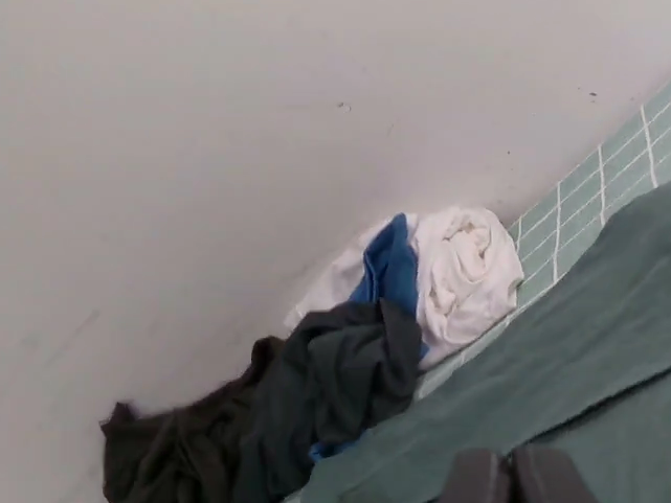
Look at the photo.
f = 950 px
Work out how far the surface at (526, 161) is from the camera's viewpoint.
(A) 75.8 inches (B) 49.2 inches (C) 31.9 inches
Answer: C
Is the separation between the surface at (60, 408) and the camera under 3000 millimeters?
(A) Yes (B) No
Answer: A
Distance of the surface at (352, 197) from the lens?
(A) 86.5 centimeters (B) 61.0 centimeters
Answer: A
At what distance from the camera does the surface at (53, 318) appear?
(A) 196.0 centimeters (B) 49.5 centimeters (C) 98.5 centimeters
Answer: C
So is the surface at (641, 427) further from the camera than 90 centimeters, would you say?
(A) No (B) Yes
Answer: A
